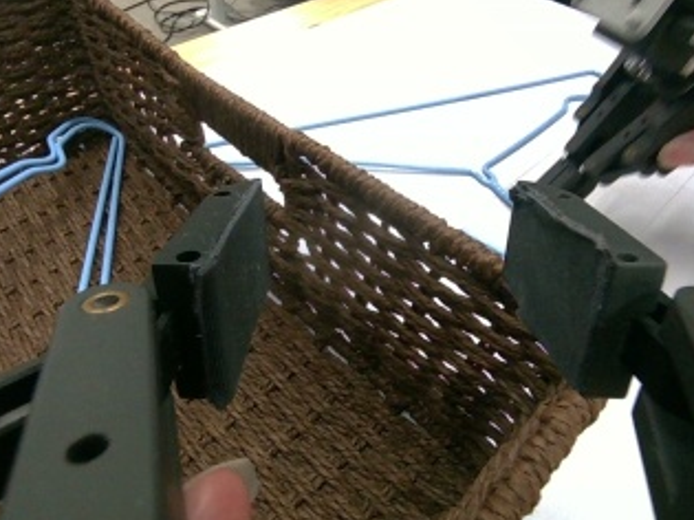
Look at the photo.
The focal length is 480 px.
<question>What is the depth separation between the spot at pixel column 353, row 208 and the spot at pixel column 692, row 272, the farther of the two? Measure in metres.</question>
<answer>0.112</answer>
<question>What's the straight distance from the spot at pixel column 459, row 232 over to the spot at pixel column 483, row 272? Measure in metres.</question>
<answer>0.016</answer>
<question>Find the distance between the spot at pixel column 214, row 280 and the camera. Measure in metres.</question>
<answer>0.080</answer>
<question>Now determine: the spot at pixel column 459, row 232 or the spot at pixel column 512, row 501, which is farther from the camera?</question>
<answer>spot at pixel column 459, row 232</answer>
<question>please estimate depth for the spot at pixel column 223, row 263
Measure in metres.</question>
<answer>0.084</answer>
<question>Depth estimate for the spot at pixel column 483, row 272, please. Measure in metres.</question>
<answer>0.154</answer>
